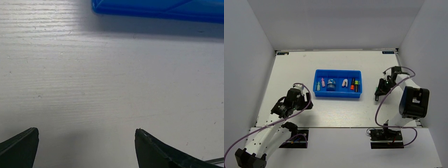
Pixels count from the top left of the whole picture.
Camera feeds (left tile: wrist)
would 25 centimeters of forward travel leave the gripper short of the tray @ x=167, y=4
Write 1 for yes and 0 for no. 0
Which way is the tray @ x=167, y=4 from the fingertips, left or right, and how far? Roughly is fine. right 0.08 meters
